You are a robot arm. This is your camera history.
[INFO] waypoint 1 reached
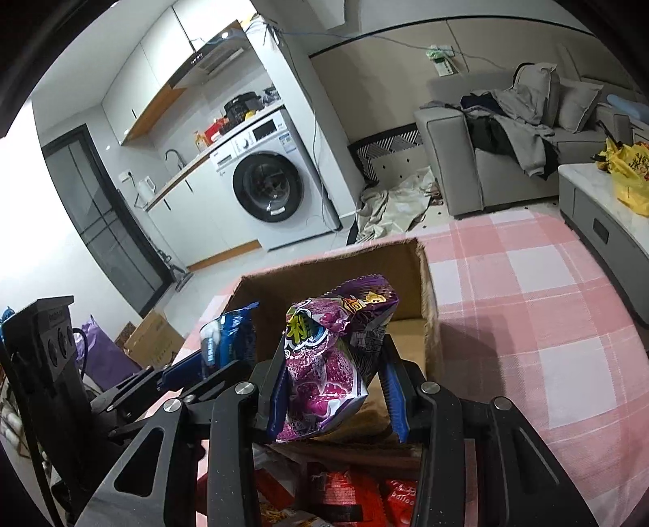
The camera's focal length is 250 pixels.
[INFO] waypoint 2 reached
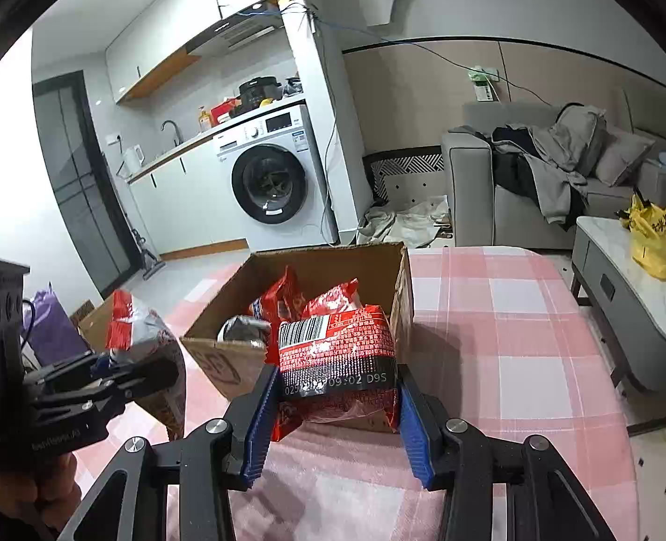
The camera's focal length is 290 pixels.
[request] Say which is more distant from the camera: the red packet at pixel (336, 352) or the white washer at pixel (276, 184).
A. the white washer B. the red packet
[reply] A.
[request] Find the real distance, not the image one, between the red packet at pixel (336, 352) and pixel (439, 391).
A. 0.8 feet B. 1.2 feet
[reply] A.
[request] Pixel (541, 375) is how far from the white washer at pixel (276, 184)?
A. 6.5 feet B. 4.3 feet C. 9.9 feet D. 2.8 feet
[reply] A.
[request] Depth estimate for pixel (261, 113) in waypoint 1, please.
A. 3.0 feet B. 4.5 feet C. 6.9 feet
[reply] B.
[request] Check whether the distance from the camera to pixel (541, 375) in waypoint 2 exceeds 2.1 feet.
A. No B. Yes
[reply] A.
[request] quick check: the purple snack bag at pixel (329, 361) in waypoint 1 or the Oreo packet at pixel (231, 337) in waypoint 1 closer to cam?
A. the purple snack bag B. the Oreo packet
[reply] A.
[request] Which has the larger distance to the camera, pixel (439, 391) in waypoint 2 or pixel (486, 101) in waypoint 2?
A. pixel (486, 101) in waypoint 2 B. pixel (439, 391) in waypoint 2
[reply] A.
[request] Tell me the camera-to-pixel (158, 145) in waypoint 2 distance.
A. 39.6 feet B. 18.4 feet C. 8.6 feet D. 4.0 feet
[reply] C.
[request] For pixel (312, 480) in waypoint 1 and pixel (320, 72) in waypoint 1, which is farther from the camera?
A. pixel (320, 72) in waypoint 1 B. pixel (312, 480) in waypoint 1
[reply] A.
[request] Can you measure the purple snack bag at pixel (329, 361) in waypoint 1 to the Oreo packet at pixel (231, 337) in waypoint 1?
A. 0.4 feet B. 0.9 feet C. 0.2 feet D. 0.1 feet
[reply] A.
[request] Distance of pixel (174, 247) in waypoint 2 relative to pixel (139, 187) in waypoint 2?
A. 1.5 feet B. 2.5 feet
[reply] B.
